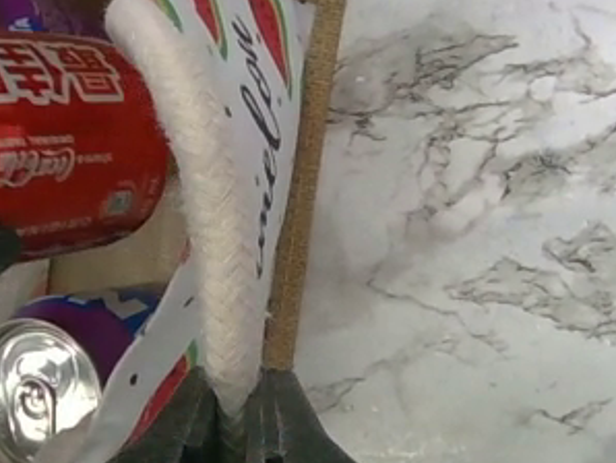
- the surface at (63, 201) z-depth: 21.1 cm
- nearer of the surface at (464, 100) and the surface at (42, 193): The surface at (42, 193)
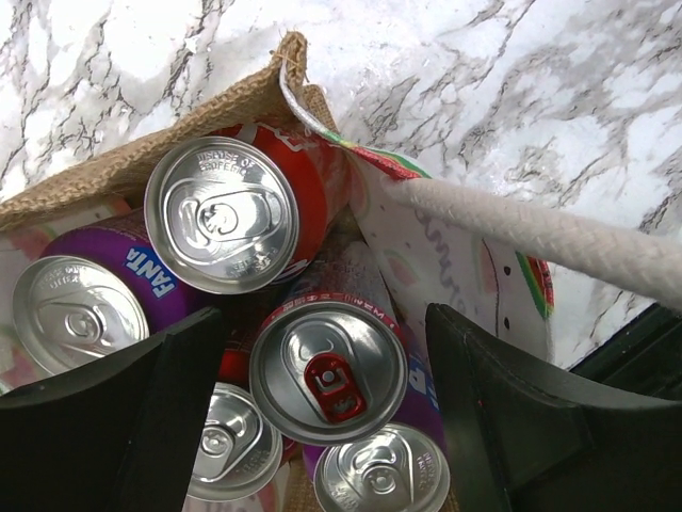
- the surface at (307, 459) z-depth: 17.3 cm
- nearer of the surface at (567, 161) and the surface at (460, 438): The surface at (460, 438)
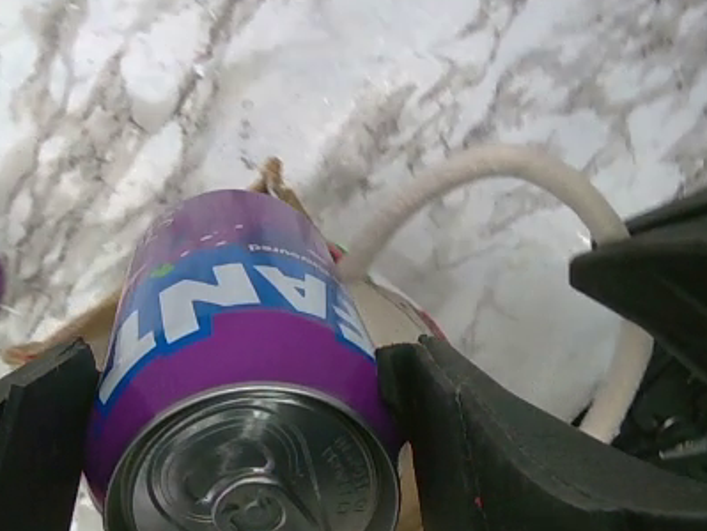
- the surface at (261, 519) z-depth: 12.4 cm
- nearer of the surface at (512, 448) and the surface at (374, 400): The surface at (512, 448)
